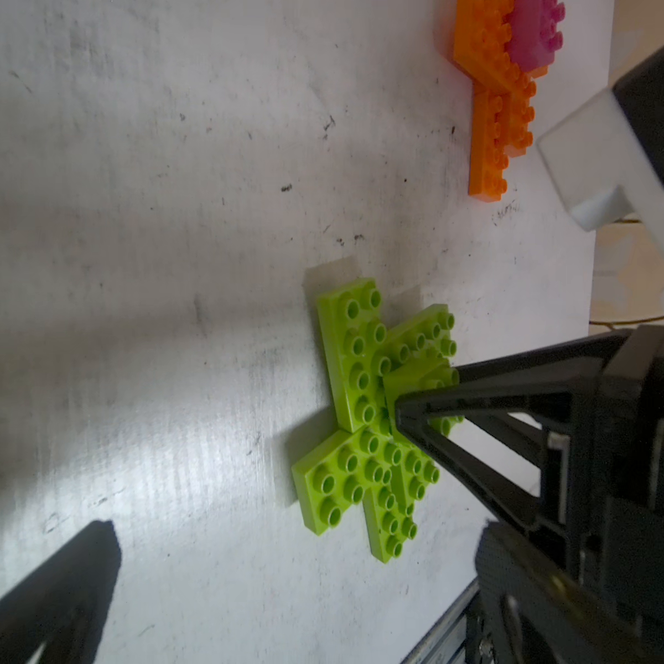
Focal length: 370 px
how far is the lime-green studded plastic brick at 353,330 off the gripper line vertically in the hand cam
[centimeters] Leave out the unit. Use signs: + is up.

1.0

How far off is the lime-green studded plastic brick at 353,330 from whoever took this picture? [centimeters] Leave out the unit.

17.3

Would the gripper have to move left or right to meet the lime-green studded plastic brick at 353,330?

right

